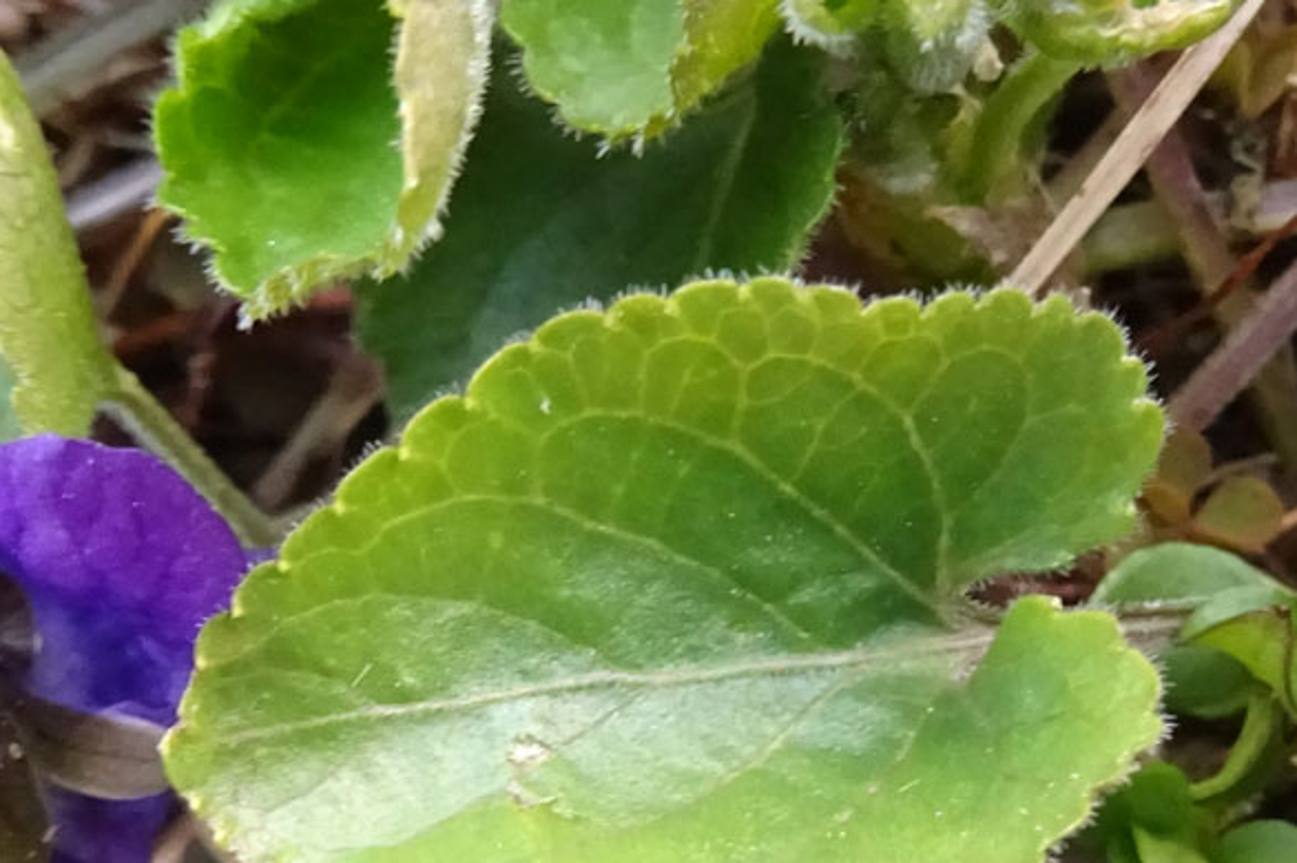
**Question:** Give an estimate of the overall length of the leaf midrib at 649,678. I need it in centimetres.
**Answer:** My estimate is 3.2 centimetres.

